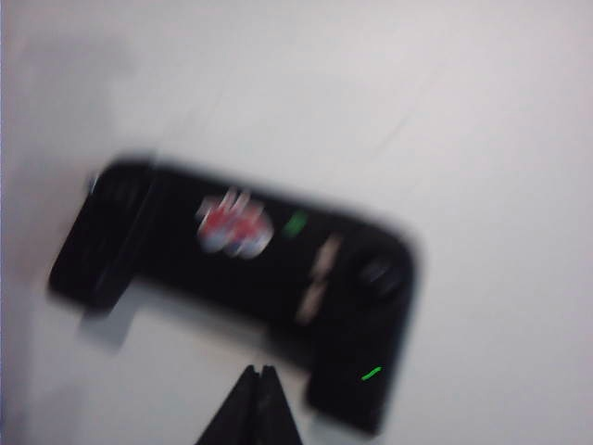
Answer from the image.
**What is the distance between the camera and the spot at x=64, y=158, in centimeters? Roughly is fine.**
33cm, roughly.

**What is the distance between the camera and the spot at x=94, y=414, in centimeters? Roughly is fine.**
28cm, roughly.

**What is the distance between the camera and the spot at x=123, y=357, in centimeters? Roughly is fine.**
28cm, roughly.

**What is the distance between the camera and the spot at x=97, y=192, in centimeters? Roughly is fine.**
27cm, roughly.

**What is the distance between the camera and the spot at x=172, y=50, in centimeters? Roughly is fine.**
32cm, roughly.

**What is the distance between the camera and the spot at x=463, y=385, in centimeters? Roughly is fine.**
22cm, roughly.

